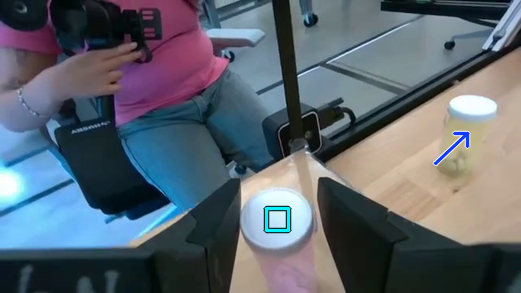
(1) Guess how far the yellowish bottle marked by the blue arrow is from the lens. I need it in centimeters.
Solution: That's 18.9 centimetres.
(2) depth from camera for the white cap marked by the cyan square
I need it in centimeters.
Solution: Depth: 9.8 centimetres.
